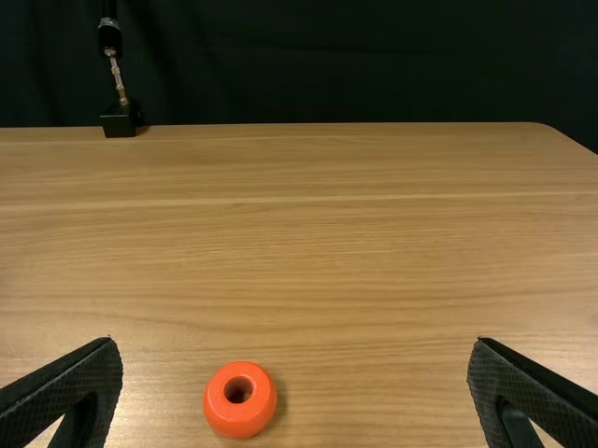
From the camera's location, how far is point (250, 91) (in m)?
0.679

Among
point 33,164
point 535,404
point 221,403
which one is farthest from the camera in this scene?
point 33,164

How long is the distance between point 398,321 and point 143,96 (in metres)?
0.638

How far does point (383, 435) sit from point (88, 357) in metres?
0.191

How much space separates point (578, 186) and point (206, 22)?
0.612m

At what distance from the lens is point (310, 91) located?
675mm

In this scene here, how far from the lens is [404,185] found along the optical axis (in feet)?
1.454

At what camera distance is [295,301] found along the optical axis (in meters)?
0.295

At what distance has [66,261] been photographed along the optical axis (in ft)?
1.087

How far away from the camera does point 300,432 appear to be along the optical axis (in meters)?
0.214

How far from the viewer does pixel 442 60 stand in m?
0.636

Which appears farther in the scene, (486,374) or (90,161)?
(90,161)

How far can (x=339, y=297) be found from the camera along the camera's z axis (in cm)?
29.9

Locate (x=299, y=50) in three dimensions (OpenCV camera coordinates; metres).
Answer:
(0.011, -0.309, 0.637)

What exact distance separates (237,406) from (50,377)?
0.510 ft

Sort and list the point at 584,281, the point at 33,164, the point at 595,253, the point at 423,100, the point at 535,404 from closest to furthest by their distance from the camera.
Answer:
the point at 535,404, the point at 584,281, the point at 595,253, the point at 33,164, the point at 423,100

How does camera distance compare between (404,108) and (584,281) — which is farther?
(404,108)

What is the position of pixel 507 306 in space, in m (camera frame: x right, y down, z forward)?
(0.174, 0.066, 0.292)

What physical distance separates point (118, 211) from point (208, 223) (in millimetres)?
107

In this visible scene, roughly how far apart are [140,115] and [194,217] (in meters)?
0.312

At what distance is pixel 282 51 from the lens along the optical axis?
0.639 meters

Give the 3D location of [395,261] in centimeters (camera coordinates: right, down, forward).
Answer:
(9.5, 3.3, 33.5)

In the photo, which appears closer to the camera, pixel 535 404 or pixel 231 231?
pixel 535 404
